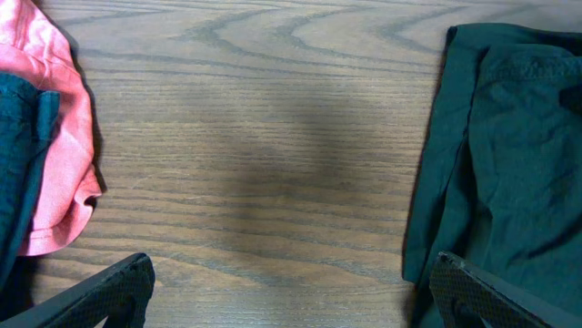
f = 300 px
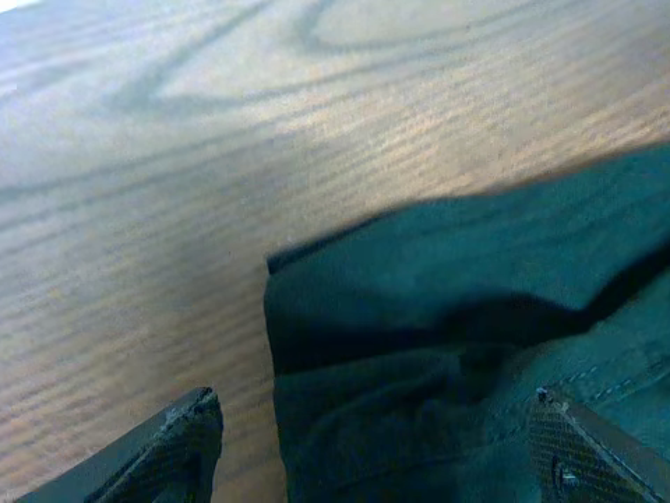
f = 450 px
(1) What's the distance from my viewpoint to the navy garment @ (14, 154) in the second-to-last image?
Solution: about 0.213m
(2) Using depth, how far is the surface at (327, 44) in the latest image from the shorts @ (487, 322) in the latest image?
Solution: about 0.174m
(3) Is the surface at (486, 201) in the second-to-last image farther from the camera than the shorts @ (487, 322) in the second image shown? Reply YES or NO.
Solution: YES
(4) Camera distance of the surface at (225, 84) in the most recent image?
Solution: about 0.238m
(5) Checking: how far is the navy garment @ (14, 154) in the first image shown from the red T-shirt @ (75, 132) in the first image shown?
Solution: about 0.046m
